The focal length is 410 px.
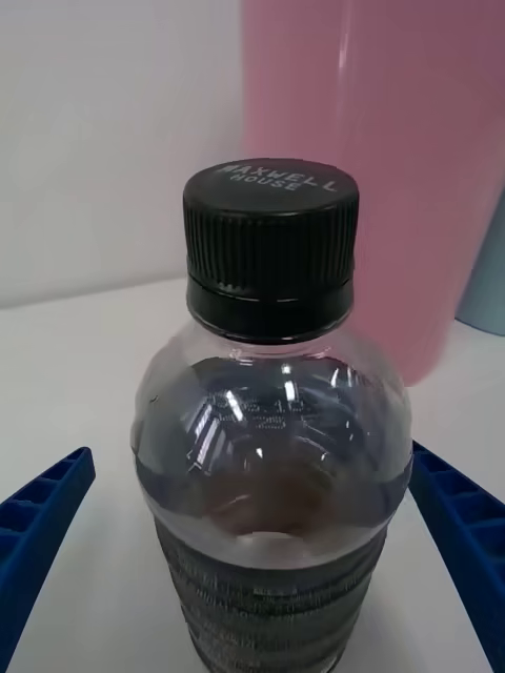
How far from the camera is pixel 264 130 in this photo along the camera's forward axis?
0.663 ft

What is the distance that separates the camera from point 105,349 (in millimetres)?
328

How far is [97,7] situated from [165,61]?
0.052 meters

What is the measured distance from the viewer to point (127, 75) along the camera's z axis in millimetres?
301

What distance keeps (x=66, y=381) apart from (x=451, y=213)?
268 mm

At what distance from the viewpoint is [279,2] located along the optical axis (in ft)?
0.534

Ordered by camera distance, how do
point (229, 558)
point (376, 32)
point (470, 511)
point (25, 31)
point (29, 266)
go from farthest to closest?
point (29, 266) > point (25, 31) > point (376, 32) > point (470, 511) > point (229, 558)

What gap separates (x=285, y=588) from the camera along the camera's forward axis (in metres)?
0.091

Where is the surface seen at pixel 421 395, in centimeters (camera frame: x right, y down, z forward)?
(11.4, 3.8, 27.6)

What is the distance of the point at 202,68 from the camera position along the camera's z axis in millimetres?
312

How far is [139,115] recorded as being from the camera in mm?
318

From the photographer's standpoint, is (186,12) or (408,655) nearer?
(408,655)

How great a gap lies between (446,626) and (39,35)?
1.326 ft

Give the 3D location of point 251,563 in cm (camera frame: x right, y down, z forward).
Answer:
(0.0, 4.7, 8.7)

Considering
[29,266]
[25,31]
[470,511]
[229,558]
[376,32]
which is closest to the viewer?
[229,558]

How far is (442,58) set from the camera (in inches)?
6.03

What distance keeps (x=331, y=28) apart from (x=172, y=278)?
0.925 ft

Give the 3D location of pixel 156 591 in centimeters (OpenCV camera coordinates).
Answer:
(-4.2, 11.3, 18.3)

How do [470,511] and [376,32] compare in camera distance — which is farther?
[376,32]

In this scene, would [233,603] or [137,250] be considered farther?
[137,250]

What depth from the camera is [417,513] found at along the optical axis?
20.7 centimetres

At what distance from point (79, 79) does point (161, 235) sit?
0.430ft

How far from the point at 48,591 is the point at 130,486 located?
5.9 centimetres
